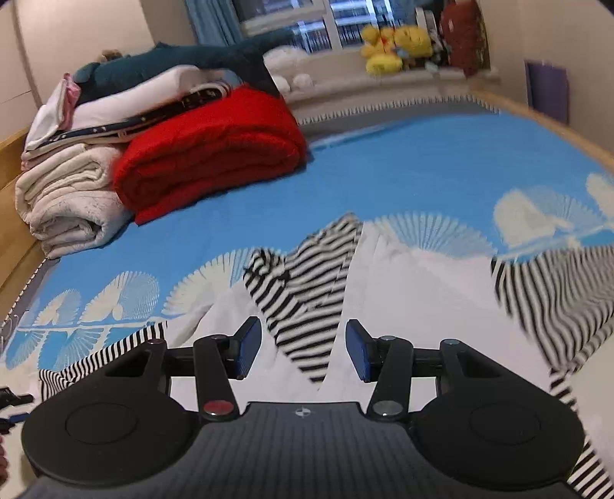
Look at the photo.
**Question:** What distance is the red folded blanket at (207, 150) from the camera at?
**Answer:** Roughly 669 mm.

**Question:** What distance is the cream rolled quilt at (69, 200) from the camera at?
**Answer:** Roughly 708 mm.

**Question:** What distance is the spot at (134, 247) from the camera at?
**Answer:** Roughly 708 mm.

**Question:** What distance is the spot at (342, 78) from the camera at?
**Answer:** Roughly 1124 mm.

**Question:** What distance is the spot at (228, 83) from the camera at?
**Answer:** Roughly 773 mm.

